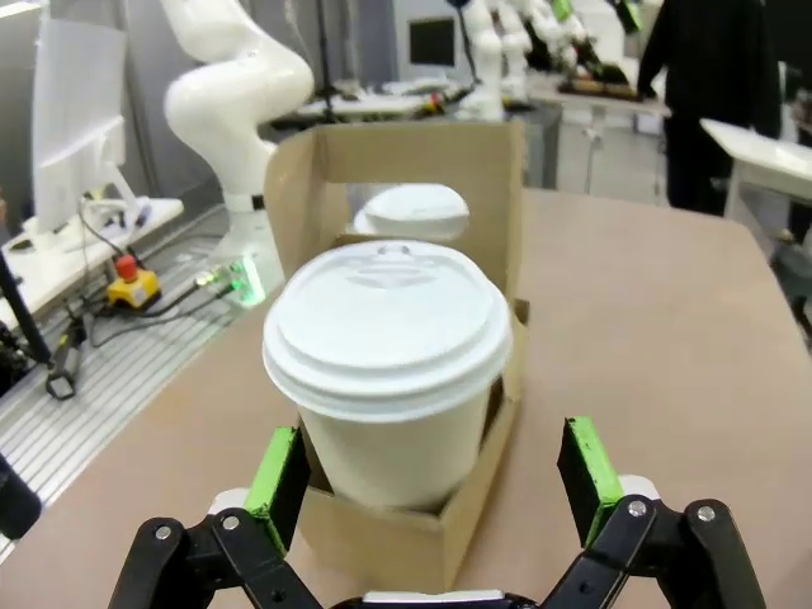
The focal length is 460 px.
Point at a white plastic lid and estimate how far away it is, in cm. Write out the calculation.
Pixel: (387, 330)
Opposite edges: (264, 331), (510, 331)
Size in the image = 510 - 264 = 246 px
Actual size: about 8.4 cm
Depth = focal length * actual size / size in the image = 460 * 8.4 / 246 = 15.7 cm
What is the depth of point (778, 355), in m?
0.350
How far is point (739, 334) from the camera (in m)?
0.385
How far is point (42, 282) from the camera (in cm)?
70.5
